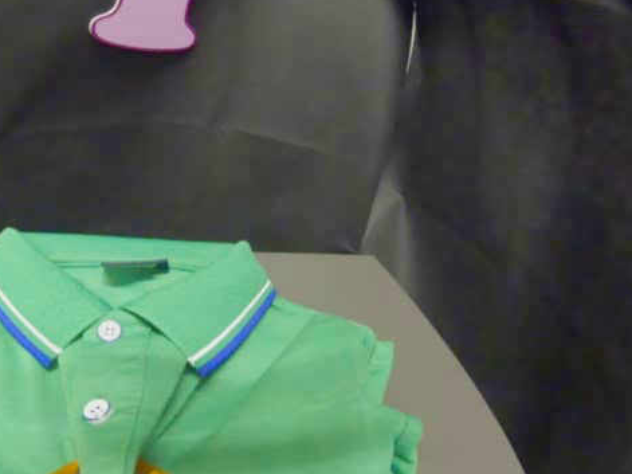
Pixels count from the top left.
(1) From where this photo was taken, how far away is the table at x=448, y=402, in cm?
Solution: 19.7 cm
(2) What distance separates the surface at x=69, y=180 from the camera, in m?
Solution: 0.525 m
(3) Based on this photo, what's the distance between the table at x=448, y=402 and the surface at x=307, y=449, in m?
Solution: 0.092 m
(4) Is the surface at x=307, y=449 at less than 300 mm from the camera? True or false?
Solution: true
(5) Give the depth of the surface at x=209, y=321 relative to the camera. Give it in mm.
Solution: 170 mm
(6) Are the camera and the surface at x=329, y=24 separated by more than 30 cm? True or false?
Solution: true
